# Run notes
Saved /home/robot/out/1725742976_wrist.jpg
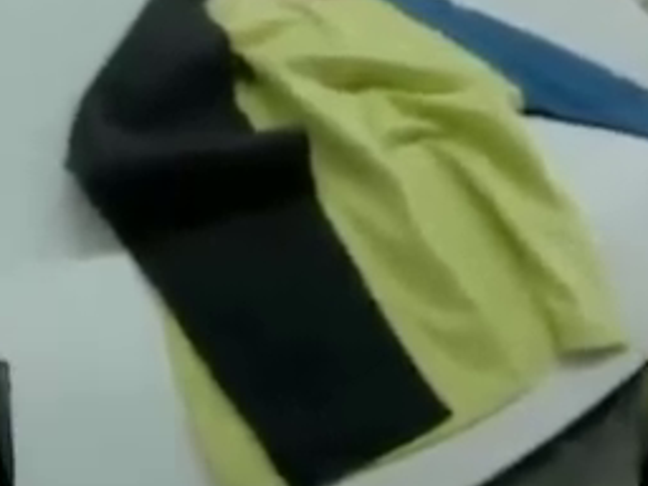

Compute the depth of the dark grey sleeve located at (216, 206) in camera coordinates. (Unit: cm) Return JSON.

{"estimate_cm": 26.5}

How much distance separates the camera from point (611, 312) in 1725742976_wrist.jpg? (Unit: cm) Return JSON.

{"estimate_cm": 32.3}

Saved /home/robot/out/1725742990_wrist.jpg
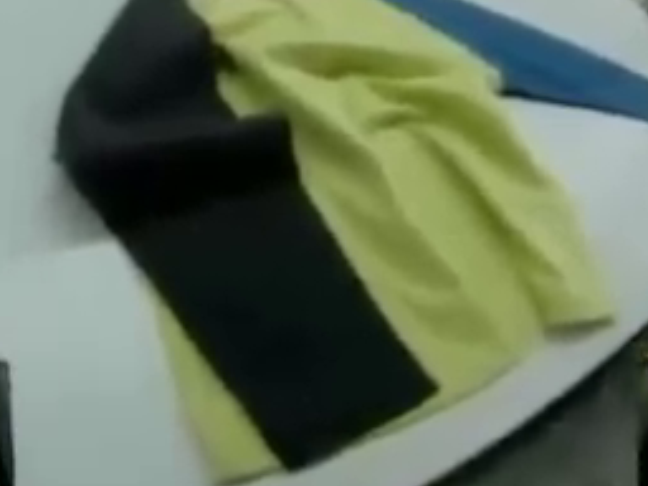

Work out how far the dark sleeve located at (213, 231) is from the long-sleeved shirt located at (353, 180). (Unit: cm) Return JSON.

{"estimate_cm": 8.7}

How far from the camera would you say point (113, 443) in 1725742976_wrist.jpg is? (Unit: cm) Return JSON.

{"estimate_cm": 19.8}

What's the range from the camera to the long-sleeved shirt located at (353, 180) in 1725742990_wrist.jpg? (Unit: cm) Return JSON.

{"estimate_cm": 30.6}

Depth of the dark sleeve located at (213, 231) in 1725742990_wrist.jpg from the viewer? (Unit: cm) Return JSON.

{"estimate_cm": 26.7}

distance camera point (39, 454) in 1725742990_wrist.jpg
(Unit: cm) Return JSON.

{"estimate_cm": 18.6}

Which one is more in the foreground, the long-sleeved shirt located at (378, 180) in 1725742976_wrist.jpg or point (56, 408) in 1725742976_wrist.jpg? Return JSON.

{"estimate": "point (56, 408) in 1725742976_wrist.jpg"}

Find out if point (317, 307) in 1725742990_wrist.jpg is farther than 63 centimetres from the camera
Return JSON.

{"estimate": false}

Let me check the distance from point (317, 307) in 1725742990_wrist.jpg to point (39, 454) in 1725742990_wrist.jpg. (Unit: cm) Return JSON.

{"estimate_cm": 14.8}

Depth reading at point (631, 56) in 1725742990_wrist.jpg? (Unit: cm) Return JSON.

{"estimate_cm": 57.8}

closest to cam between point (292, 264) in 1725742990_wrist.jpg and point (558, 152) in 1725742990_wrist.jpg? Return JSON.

{"estimate": "point (292, 264) in 1725742990_wrist.jpg"}

